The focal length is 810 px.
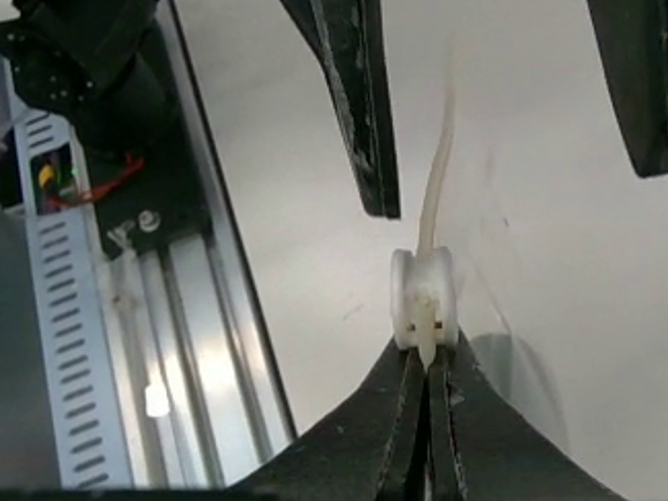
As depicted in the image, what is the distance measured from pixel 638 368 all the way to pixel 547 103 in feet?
0.612

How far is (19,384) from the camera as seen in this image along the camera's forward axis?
51.0 centimetres

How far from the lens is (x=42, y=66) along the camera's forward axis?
1.516ft

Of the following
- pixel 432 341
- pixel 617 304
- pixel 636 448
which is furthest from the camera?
pixel 617 304

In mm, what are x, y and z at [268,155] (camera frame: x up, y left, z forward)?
(64, 42, 546)

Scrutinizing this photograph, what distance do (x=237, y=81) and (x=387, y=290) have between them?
0.661 feet

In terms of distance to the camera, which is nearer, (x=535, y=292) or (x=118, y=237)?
(x=535, y=292)

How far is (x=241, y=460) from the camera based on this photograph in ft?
1.493

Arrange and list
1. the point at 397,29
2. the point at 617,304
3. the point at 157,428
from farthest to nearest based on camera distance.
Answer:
the point at 397,29, the point at 157,428, the point at 617,304

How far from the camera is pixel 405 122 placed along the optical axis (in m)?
0.532

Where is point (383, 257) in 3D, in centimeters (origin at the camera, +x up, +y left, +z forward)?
(-0.4, -3.1, 49.2)

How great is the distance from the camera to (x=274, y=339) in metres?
0.485

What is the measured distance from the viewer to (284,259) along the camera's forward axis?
50.7 centimetres

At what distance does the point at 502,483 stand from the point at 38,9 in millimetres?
421

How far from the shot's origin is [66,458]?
48.0cm

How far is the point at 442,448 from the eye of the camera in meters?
0.090

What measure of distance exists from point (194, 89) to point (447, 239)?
22.8 centimetres

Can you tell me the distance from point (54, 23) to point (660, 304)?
1.190ft

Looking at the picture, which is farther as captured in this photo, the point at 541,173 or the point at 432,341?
the point at 541,173

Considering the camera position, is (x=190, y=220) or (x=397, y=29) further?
(x=397, y=29)

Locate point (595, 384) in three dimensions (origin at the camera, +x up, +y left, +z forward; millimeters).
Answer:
(-74, -143, 427)

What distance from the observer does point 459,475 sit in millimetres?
80

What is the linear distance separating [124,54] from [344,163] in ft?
0.482
